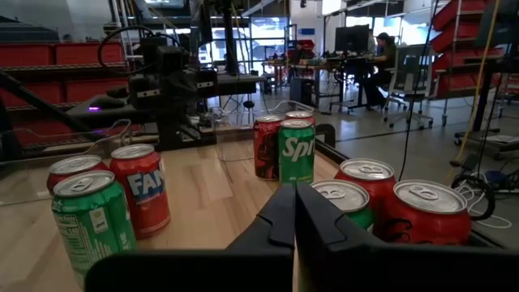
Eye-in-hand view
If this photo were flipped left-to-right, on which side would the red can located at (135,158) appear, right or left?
right
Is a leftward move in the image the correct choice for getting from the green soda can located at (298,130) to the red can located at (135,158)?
yes
